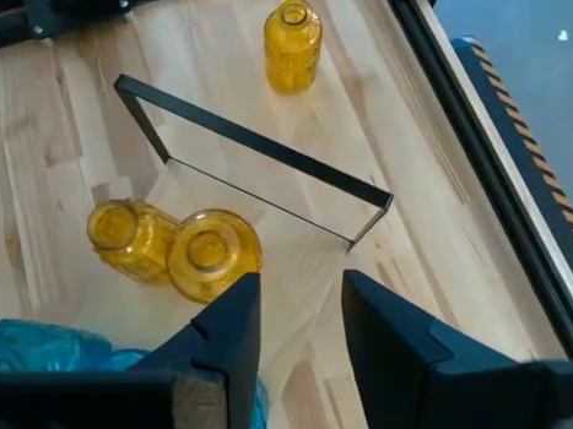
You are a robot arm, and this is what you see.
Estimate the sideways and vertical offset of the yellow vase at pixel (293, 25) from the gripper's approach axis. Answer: right by 1.7cm and up by 9.6cm
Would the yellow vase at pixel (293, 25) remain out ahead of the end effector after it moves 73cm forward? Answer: no
